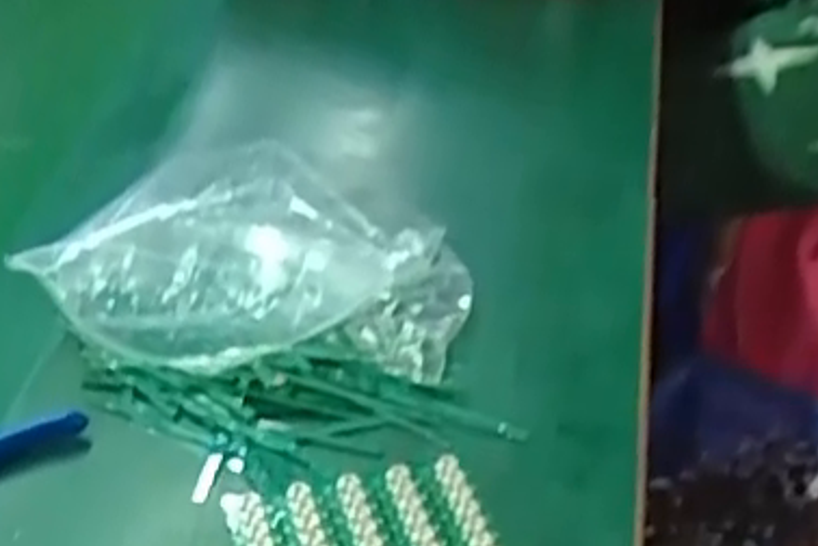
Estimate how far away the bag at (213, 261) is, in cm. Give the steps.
Endpoints: (8, 258), (471, 281)
True span: about 19.1 cm
Span in the image = sqrt((471 - 8)^2 + (281 - 258)^2) = 464 px
Focal length: about 1230 px
Distance = focal length * true span / span in the image = 1230 * 19.1 / 464 = 50.6 cm
